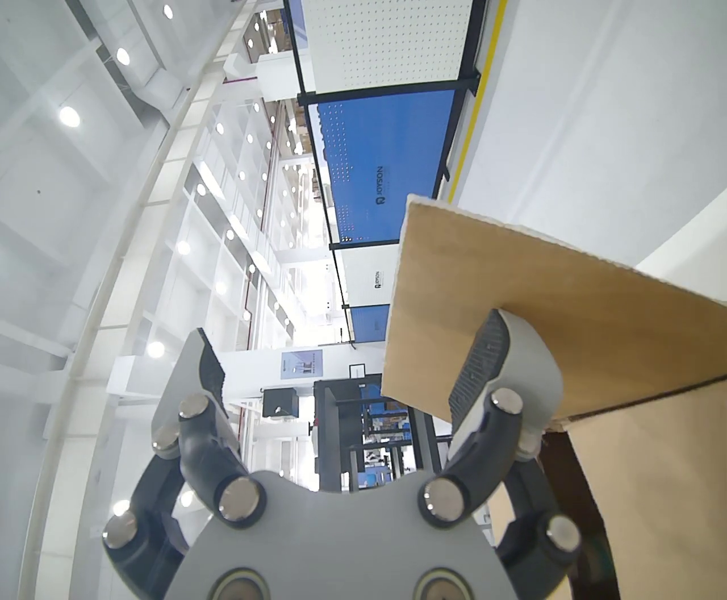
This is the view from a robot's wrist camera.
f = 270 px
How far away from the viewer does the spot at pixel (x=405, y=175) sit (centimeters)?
245.4cm from the camera.

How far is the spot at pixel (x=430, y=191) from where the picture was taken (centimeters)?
Maybe 260.5cm.

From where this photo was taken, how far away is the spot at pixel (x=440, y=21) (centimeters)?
Around 154.9cm.

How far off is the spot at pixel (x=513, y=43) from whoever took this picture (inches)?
The camera is 52.5in from the spot at pixel (x=513, y=43).

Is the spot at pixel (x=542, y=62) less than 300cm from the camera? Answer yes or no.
yes

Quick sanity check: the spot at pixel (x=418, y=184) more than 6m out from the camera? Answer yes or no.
no

